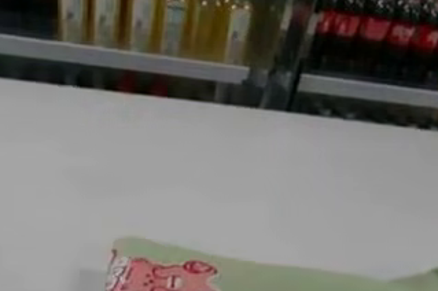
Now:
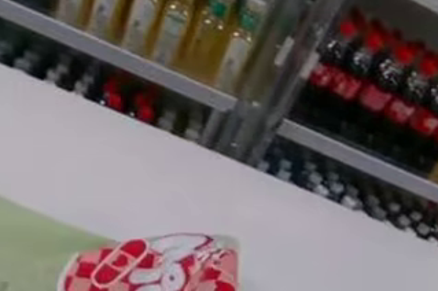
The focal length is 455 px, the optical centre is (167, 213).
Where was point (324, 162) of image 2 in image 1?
[339, 105]
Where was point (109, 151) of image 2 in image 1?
[210, 136]
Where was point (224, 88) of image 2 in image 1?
[234, 61]
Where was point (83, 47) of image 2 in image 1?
[94, 60]
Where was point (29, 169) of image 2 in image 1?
[166, 168]
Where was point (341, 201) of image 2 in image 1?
hidden
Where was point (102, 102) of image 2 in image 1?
hidden
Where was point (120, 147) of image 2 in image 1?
[215, 130]
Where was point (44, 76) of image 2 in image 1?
hidden
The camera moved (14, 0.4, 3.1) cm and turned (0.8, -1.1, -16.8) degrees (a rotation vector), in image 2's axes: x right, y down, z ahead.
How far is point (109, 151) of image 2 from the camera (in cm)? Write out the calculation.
In image 1: (210, 136)
Lens distortion: small
Corrected for the turn = (210, 136) rotated by (-0.8, 1.1, 16.8) degrees = (238, 159)
Disparity in x = 238 − 109 = 129 px
Pixels from centre = 238 − 167 = 71 px
Depth = (focal length × move right − pixels from centre × move ahead) / disparity = (455 × 14 − 71 × 3.1) / 129 = (6370 − 220.1) / 129 = 6149.9 / 129 = 47.7 cm
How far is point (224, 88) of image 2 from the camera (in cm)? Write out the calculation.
In image 1: (234, 61)
Lens distortion: small
Corrected for the turn = (234, 61) rotated by (-0.8, 1.1, 16.8) degrees = (283, 94)
Disparity in x = 283 − 224 = 59 px
Pixels from centre = 283 − 167 = 116 px
Depth = (focal length × move right − pixels from centre × move ahead) / disparity = (455 × 14 − 116 × 3.1) / 59 = (6370 − 359.6) / 59 = 6010.4 / 59 = 101.9 cm
